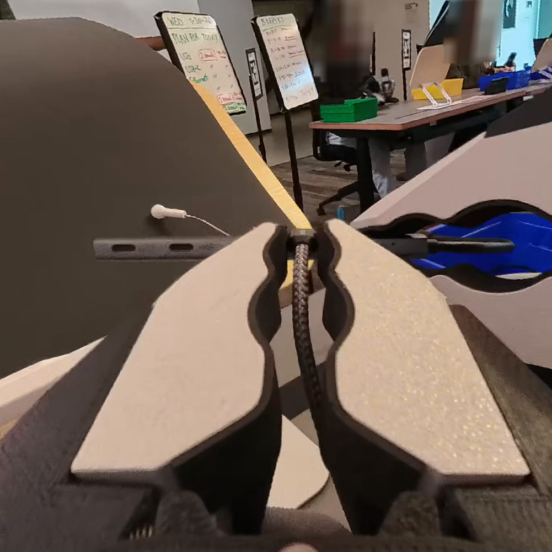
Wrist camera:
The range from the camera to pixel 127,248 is 16.1 centimetres.
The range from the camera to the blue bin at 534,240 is 55.4 centimetres.
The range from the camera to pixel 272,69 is 155.5 centimetres.
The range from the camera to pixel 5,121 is 33.4 centimetres.
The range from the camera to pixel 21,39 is 41.5 centimetres.
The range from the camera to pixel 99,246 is 16.3 centimetres.
